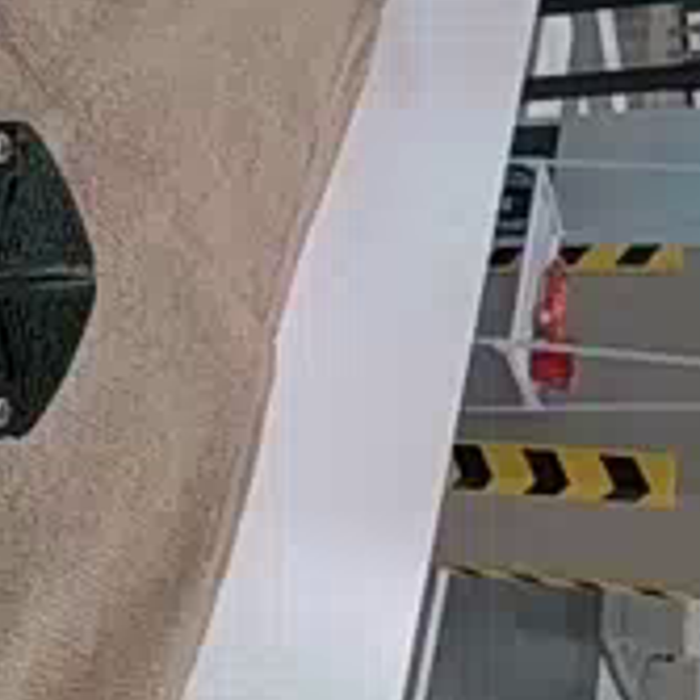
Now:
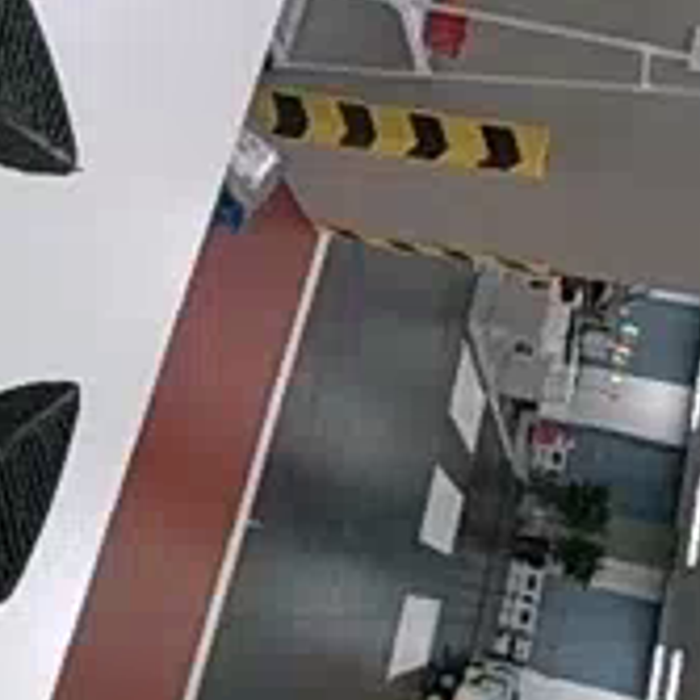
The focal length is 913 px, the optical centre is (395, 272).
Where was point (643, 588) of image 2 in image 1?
out of view
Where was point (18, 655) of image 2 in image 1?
out of view
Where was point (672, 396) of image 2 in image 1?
out of view
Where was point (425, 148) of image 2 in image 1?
[545, 485]
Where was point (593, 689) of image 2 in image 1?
out of view
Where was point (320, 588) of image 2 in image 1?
out of view
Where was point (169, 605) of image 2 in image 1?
out of view
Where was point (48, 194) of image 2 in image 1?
out of view
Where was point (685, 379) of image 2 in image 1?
out of view
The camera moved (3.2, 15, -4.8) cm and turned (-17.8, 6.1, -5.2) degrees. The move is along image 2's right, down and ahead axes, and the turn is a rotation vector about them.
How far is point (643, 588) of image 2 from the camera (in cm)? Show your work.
In image 1: out of view, so can't triangulate
Depth by eye ≈ 1416.8 cm
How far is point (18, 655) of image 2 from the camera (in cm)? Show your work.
In image 1: out of view, so can't triangulate
Depth by eye ≈ 41.4 cm
